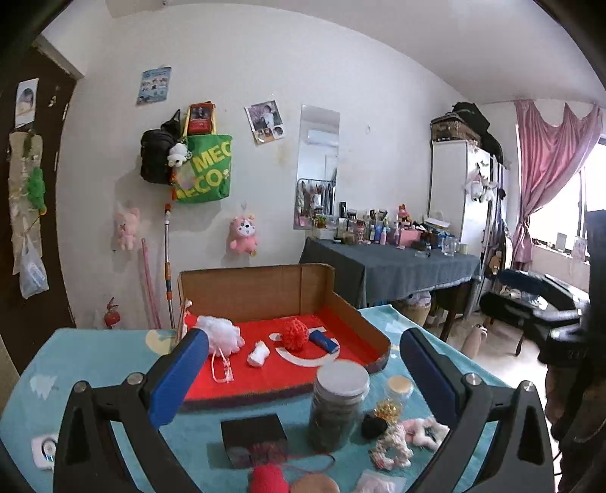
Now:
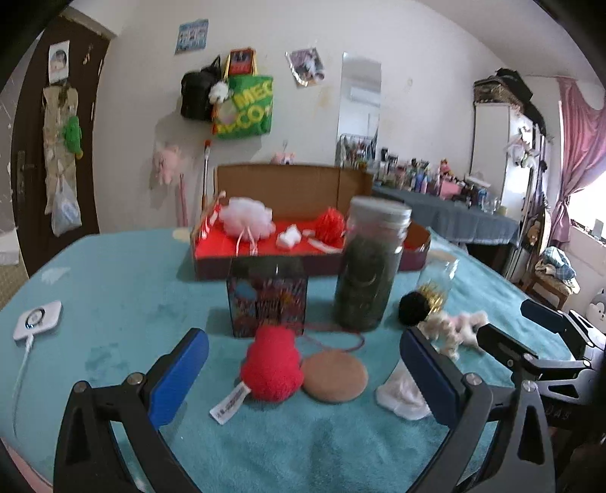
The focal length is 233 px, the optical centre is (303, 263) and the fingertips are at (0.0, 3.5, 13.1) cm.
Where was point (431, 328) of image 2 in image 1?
[388, 444]
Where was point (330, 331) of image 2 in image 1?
[307, 456]
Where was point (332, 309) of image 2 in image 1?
[307, 433]
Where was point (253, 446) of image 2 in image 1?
out of view
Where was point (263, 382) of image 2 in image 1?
out of view
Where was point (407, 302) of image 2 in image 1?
[368, 423]
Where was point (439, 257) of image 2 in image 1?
[396, 384]
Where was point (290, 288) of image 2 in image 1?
[273, 444]
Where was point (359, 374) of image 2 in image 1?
[333, 490]
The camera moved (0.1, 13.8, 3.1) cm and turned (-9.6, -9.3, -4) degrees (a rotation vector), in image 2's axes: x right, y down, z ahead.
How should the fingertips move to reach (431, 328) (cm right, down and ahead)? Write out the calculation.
Same point in image 1: (388, 444)
Lens distortion: too large to triangulate
Estimated depth ≈ 20.3 cm
Right of the camera ≈ 12.9 cm
Down from the camera ≈ 6.6 cm
From the fingertips = (right, down, depth) - fingertips = (12.9, 6.6, 20.3) - (0.0, 3.5, 13.1) = (12.9, 3.1, 7.2) cm
Between the fingers? no
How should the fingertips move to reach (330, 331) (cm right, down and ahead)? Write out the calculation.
Same point in image 1: (307, 456)
Lens distortion: too large to triangulate
Estimated depth ≈ 22.6 cm
Right of the camera ≈ 2.7 cm
Down from the camera ≈ 6.8 cm
From the fingertips = (right, down, depth) - fingertips = (2.7, 6.8, 22.6) - (0.0, 3.5, 13.1) = (2.7, 3.3, 9.5) cm
Between the fingers? no
